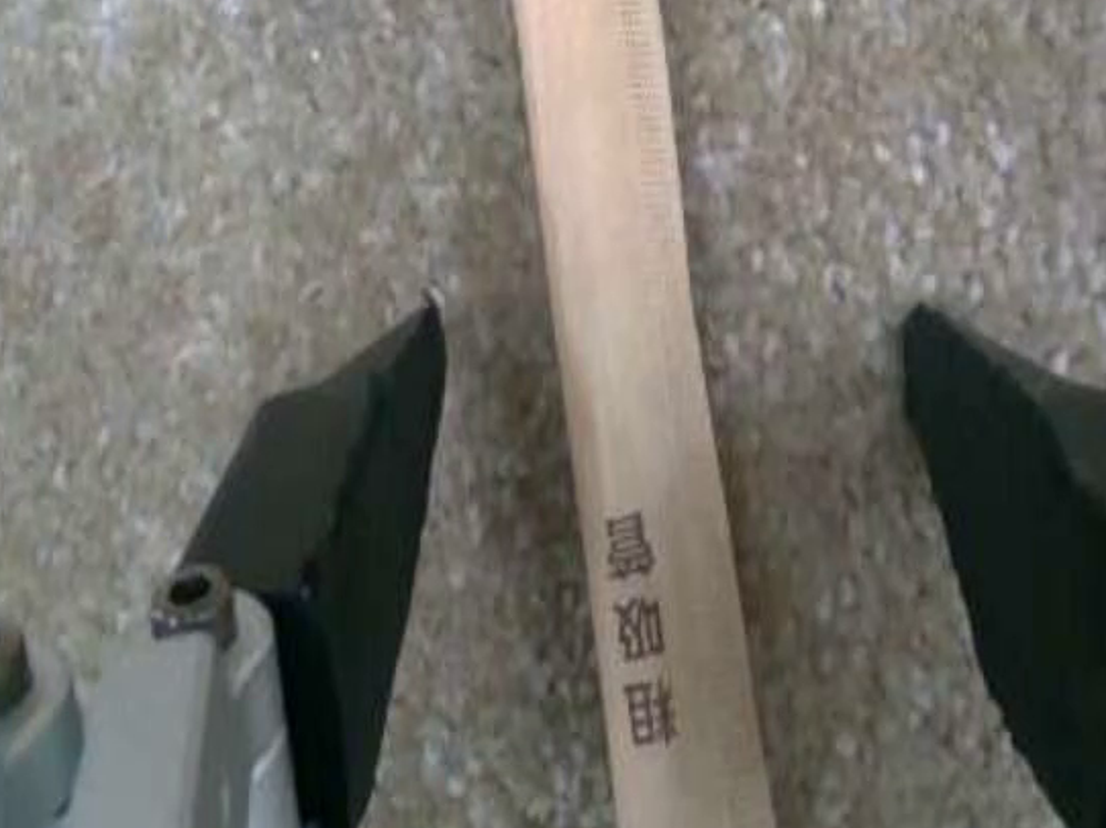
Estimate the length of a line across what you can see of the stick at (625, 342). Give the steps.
Physical size: about 1.8 cm
Edges: (557, 351), (699, 333)
Size in the image = sqrt((699 - 557)^2 + (351 - 333)^2) = 143 px
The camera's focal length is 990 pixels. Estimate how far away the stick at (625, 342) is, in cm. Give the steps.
Depth = focal length * physical size / size in the image = 990 * 1.8 / 143 = 12.5 cm
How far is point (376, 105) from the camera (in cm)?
14.2
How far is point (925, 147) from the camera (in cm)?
12.7
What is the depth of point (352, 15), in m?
0.143
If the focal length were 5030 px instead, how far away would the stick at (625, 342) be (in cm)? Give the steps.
Depth = focal length * physical size / size in the image = 5030 * 1.8 / 143 = 63.3 cm
